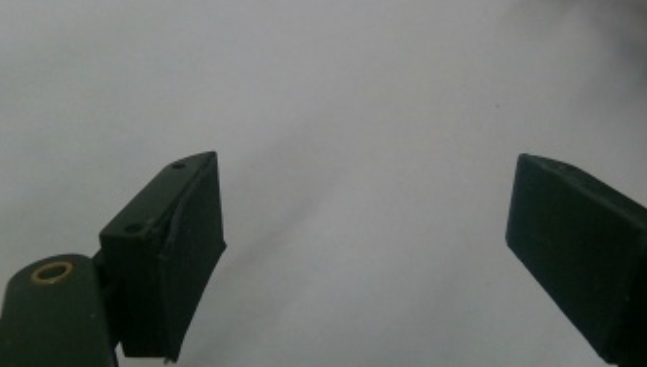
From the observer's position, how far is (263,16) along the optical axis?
0.655 feet

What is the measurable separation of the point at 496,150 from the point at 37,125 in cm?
20.2

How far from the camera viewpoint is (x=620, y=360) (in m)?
0.075

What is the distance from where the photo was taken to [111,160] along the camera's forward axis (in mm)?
155

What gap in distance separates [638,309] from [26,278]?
0.100m

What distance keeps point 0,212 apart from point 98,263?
95 millimetres

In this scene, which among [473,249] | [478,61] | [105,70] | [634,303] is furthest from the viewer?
[478,61]

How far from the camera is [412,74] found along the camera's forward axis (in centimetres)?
21.5

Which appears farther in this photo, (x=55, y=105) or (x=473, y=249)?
(x=473, y=249)

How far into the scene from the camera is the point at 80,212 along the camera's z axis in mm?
145

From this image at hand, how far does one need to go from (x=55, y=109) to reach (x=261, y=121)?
0.078 metres

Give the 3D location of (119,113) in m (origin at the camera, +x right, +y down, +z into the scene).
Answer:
(-0.079, -0.027, 0.162)

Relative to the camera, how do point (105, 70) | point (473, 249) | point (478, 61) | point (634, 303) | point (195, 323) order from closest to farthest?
point (634, 303) < point (195, 323) < point (105, 70) < point (473, 249) < point (478, 61)

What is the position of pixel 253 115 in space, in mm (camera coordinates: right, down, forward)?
(-30, -29, 179)

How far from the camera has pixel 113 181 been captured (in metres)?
0.152

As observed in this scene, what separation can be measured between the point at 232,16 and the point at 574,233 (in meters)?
0.169

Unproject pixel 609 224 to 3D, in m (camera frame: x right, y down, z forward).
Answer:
(0.051, 0.007, 0.075)

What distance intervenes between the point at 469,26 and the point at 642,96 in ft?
0.418

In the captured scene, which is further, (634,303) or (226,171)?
(226,171)

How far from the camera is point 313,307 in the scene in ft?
0.517

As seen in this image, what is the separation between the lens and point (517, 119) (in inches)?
8.92

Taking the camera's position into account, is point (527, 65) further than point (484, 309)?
Yes

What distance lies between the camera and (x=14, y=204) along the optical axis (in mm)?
140
